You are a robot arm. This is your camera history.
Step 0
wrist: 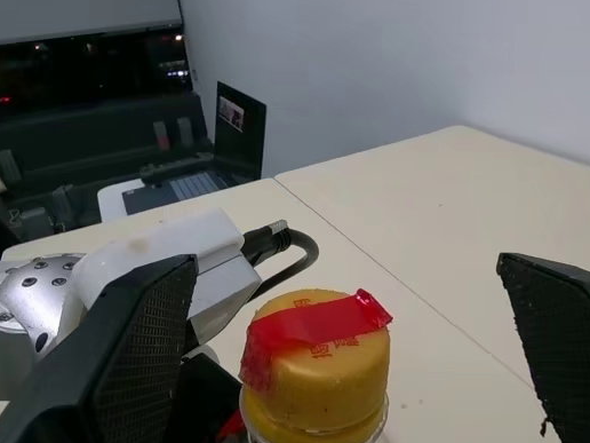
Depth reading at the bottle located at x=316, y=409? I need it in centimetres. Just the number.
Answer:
8
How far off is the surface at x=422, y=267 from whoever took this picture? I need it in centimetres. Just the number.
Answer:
45
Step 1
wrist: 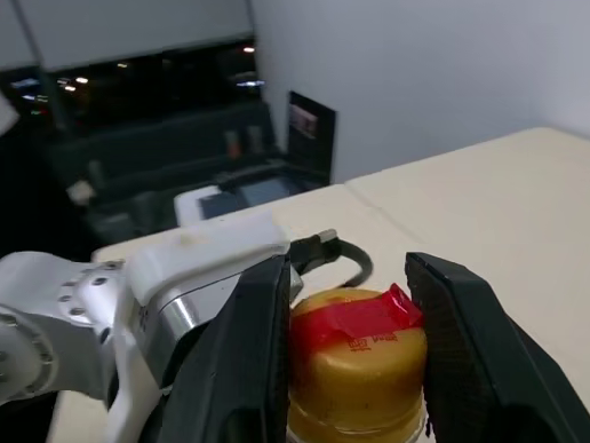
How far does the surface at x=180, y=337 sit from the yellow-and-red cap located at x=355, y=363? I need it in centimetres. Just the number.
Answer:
6
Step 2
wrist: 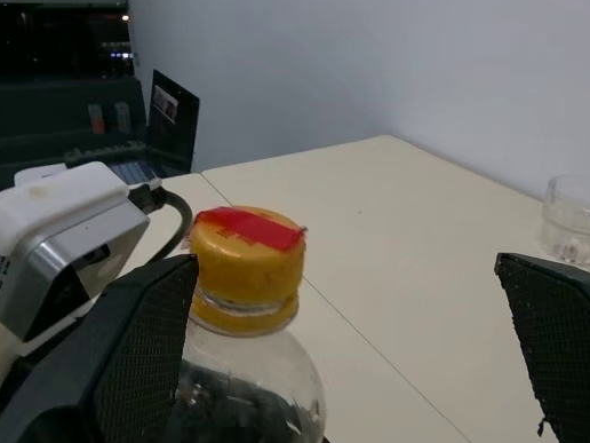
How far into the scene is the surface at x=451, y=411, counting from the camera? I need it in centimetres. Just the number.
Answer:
32
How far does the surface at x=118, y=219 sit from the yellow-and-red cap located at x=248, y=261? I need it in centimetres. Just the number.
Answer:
6
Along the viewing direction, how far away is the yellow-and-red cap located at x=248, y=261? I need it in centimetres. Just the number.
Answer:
10
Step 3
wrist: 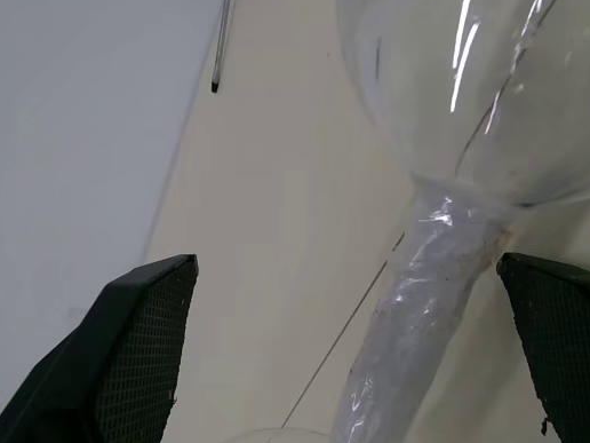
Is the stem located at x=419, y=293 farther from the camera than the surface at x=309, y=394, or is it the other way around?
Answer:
surface at x=309, y=394
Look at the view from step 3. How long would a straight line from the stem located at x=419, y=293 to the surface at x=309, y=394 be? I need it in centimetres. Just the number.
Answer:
11
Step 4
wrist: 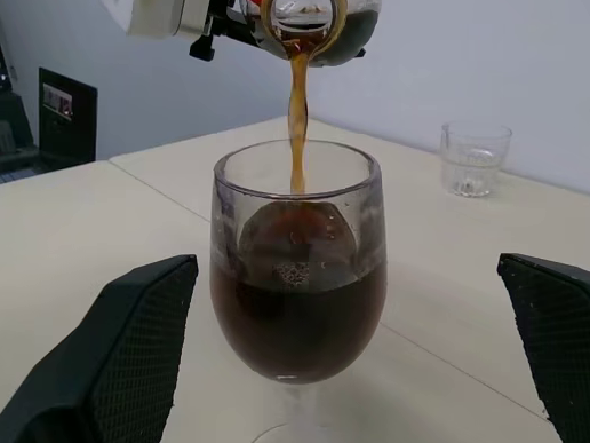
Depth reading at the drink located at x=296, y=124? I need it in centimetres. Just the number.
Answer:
18
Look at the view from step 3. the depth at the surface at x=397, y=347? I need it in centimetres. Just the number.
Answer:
11
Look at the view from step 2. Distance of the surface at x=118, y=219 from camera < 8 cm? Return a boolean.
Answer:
False
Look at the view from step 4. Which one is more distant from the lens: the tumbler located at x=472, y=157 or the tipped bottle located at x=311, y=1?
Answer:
tumbler
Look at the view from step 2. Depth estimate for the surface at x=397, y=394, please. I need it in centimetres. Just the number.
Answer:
33
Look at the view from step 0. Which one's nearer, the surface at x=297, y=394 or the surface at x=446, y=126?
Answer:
surface at x=297, y=394
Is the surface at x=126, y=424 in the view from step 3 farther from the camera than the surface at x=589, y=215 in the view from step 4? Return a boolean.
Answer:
False
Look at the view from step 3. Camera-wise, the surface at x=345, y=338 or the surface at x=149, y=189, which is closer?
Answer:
surface at x=345, y=338
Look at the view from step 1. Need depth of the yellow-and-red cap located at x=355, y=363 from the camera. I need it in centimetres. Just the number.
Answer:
8
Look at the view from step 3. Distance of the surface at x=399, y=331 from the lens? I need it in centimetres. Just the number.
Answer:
11
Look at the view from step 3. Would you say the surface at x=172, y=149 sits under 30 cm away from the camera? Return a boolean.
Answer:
False
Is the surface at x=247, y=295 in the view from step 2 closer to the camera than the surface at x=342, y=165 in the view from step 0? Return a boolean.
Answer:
True
